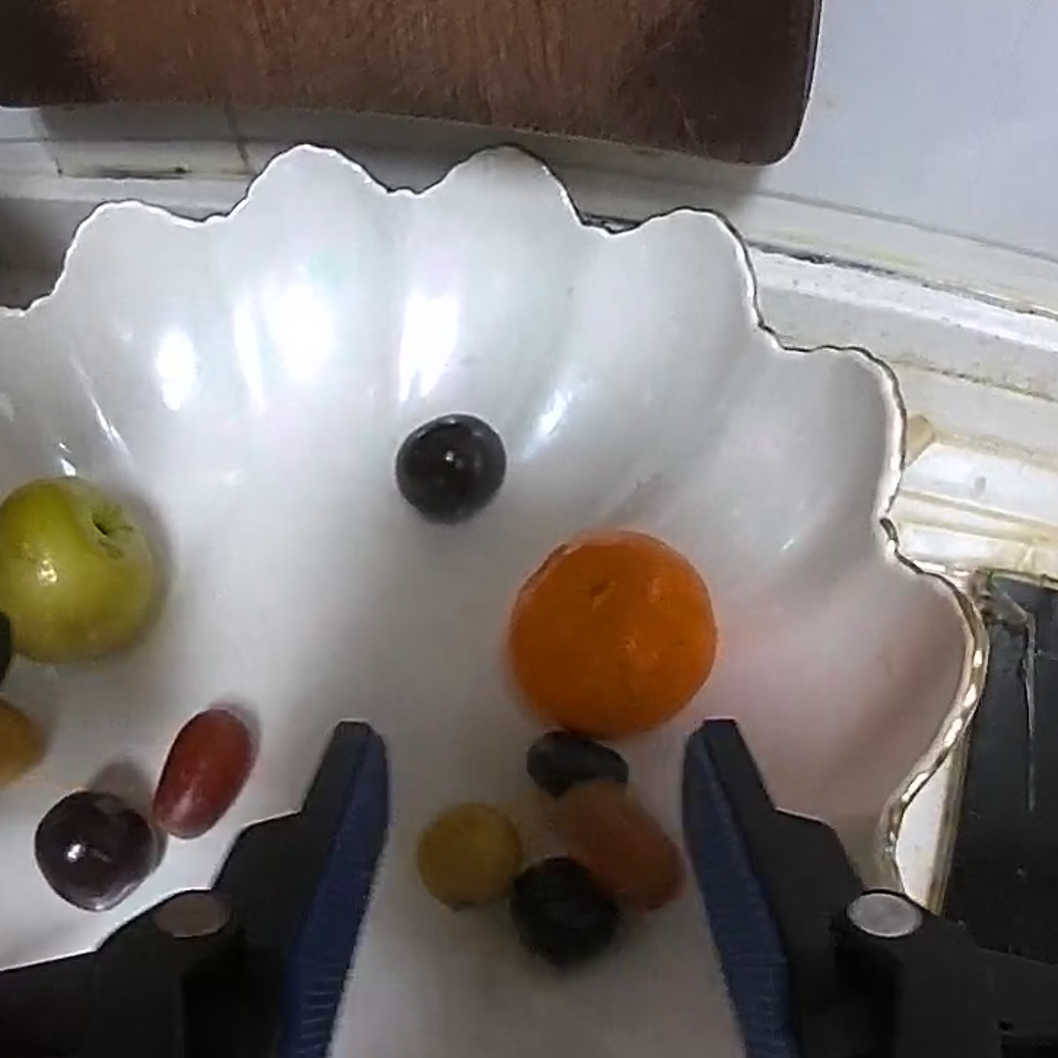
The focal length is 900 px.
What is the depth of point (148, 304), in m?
0.248
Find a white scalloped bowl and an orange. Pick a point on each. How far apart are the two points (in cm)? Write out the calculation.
White scalloped bowl: pixel (241, 371), depth ≈ 26.0 cm
Orange: pixel (613, 628), depth ≈ 18.3 cm
Difference across the image ≈ 12.3 cm
Depth difference = 26.0 − 18.3 = 7.7 cm
Distance = √(difference across the image² + depth difference²) = √(12.3² + 7.7²) = 14.5 cm
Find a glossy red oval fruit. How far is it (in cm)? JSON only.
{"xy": [209, 759], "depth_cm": 19.2}
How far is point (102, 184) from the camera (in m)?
0.312
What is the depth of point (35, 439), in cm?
23.9
